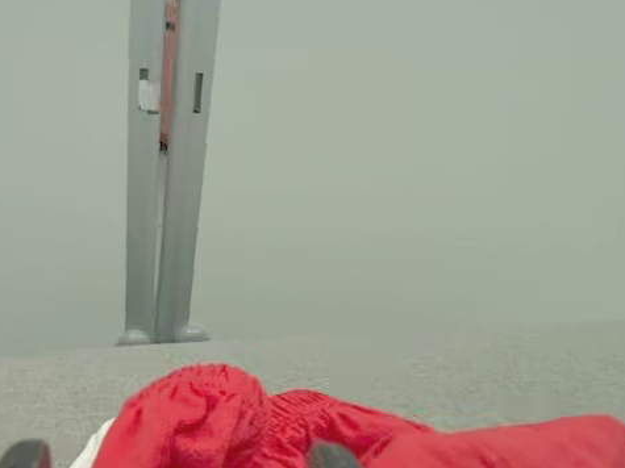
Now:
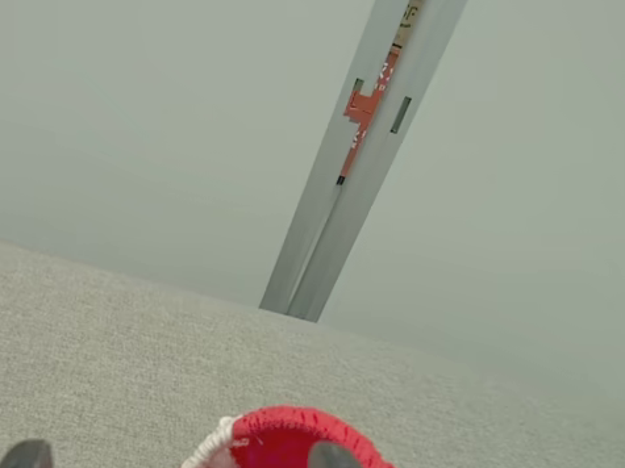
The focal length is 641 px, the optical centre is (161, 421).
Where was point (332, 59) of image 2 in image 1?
[107, 58]
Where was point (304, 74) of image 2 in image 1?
[83, 81]
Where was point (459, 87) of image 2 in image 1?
[246, 49]
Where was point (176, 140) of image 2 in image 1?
out of view
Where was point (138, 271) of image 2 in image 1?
out of view
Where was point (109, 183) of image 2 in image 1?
out of view
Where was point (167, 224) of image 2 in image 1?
out of view
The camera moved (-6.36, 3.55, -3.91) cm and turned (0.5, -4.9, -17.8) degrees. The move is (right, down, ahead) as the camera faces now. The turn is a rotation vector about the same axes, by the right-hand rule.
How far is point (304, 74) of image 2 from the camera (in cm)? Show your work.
In image 1: (83, 81)
Lens distortion: small
With the camera's turn undone = (83, 81) rotated by (-0.5, 4.9, 17.8) degrees = (244, 89)
Disparity in x = 244 − 304 = -60 px
Pixels from centre = 244 − 161 = 83 px
Depth = (focal length × move right − pixels from centre × move ahead) ÷ disparity = (641 × (-6.36) − 83 × (-3.91)) ÷ (-60) = (-4076.76 − (-324.53)) ÷ (-60) = -3752.23 ÷ (-60) = 62.5 cm
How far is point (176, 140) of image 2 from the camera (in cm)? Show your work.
In image 1: out of view, so can't triangulate
Estimated depth ≈ 65.0 cm
